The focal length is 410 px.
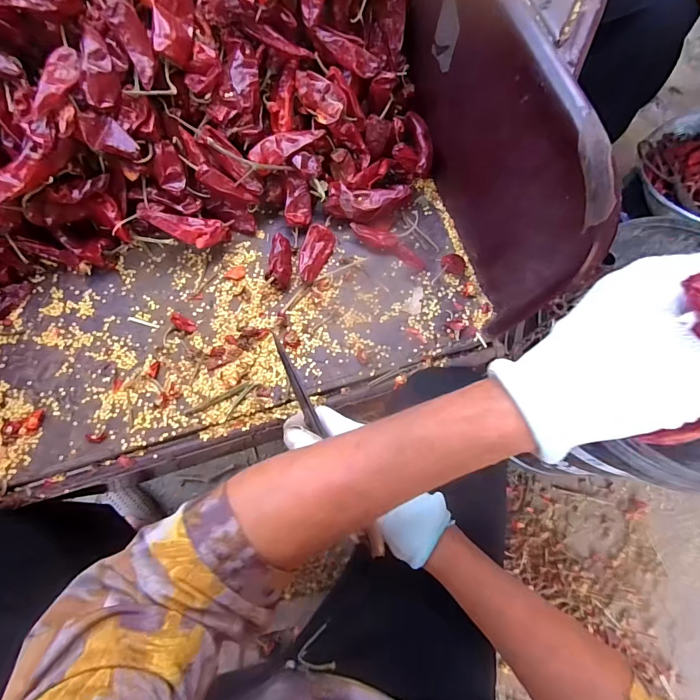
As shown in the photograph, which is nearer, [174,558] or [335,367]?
[174,558]

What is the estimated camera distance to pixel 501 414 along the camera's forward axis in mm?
199

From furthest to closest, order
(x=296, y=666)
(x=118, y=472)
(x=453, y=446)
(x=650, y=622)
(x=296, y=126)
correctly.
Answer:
(x=650, y=622) > (x=296, y=126) > (x=118, y=472) > (x=296, y=666) > (x=453, y=446)

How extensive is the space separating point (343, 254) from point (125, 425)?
0.285m

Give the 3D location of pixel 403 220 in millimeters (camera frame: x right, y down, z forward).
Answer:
(62, -154, 475)

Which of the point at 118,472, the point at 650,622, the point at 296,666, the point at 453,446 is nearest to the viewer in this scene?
the point at 453,446

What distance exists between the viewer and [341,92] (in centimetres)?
41.0

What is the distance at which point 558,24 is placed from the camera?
270 mm

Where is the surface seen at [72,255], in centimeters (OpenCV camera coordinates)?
(-29.0, -10.0, 41.1)

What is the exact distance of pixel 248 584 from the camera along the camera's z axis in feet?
0.786

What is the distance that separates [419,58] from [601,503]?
75.2cm

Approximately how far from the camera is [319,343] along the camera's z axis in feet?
1.423

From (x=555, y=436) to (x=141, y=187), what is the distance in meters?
0.428

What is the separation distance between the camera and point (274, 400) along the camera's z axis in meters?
0.414

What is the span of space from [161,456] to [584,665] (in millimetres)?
371

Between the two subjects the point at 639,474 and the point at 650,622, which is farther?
the point at 650,622

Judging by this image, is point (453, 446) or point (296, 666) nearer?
point (453, 446)

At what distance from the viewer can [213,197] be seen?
437mm

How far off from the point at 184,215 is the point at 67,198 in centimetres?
10.9

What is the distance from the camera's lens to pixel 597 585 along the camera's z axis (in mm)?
711

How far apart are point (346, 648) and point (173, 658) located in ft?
0.726

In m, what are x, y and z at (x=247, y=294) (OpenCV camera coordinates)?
(-0.112, -0.062, 0.439)

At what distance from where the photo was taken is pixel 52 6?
322 mm
